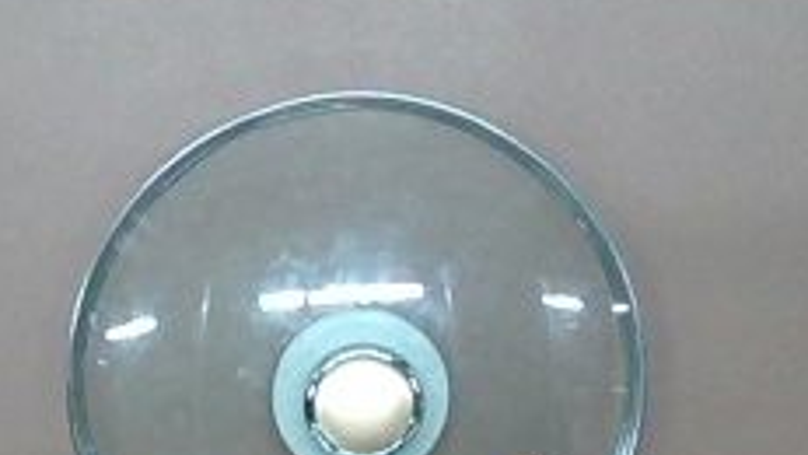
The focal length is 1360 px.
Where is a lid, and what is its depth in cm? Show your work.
Position in the image: (362, 362)
Opposite edges: (71, 379), (641, 379)
Apparent size = 641 − 71 = 570 px
Actual size ≈ 23.7 cm
Depth = focal length × actual size / apparent size = 1360 × 23.7 / 570 = 56.5 cm
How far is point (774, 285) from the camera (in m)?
0.56
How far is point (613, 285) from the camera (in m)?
0.56
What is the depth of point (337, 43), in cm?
54.7
